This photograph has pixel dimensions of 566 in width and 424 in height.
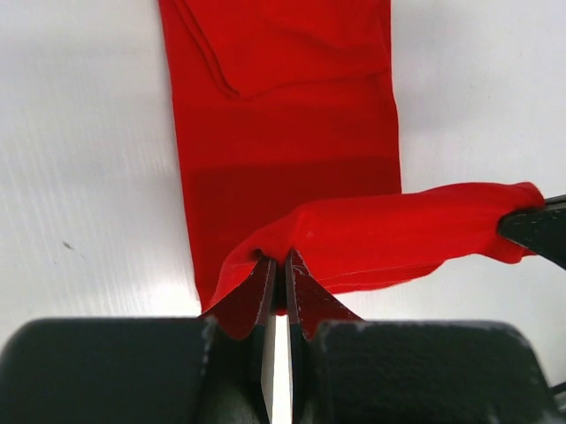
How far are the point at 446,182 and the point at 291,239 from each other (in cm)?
21.4

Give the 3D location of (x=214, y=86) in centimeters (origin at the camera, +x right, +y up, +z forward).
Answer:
(-4.3, 9.1, 23.0)

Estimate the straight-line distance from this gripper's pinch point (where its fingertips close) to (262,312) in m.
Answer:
0.069

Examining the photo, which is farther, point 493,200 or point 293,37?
point 293,37

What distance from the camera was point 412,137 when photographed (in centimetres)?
28.3

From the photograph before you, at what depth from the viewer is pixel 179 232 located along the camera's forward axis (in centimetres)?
24.7

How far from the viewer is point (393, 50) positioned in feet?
0.868

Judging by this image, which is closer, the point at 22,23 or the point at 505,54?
the point at 22,23

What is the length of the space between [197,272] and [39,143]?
0.428 ft

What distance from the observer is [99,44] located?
209mm

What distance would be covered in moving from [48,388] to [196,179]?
219 mm

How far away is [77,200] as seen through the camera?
0.733ft

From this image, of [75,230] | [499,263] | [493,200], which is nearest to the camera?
[493,200]

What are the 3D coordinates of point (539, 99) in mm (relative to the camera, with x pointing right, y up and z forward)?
(254, 118, 323)

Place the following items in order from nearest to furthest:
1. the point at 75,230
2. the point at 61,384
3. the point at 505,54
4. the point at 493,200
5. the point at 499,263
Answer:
the point at 61,384
the point at 493,200
the point at 75,230
the point at 505,54
the point at 499,263

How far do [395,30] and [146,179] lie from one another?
0.721ft

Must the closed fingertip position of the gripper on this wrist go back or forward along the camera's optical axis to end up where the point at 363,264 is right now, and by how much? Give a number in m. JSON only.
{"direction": "forward", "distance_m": 0.030}

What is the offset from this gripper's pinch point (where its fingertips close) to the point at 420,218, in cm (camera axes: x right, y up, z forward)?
(7.4, 1.8, 2.3)

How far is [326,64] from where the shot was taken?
24.6cm

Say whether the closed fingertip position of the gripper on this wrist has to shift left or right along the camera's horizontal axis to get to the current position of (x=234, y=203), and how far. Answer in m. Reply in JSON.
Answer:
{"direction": "left", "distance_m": 0.030}

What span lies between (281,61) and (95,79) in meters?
0.121

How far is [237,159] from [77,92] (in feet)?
0.351

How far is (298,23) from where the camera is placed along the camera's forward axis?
23.0cm

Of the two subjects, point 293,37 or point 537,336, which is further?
point 537,336

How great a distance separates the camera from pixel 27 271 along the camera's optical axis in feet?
0.733

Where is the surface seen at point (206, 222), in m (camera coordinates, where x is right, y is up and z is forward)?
(-0.052, -0.001, 0.248)

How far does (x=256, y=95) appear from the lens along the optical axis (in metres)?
0.237
